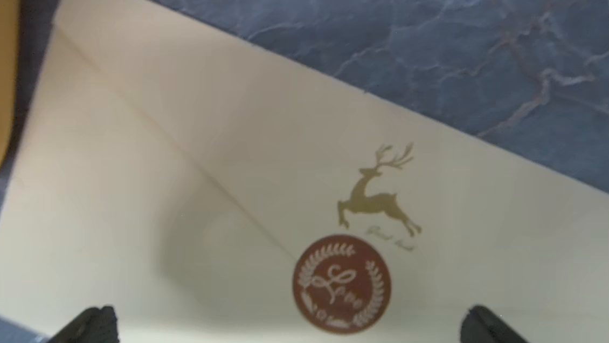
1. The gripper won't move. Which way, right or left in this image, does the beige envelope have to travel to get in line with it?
Right.
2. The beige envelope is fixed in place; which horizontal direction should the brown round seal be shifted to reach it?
Left.
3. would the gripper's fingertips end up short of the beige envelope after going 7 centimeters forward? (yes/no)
No.
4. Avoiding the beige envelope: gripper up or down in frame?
Down.
